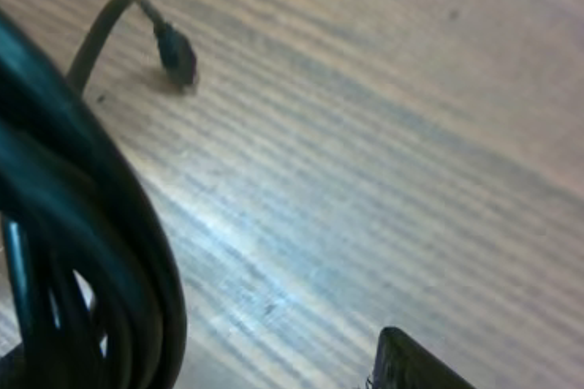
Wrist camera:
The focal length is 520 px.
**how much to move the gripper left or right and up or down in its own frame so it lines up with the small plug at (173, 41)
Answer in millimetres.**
Left by 33 millimetres, up by 21 millimetres

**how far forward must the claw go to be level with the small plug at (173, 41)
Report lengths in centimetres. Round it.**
About 18 centimetres

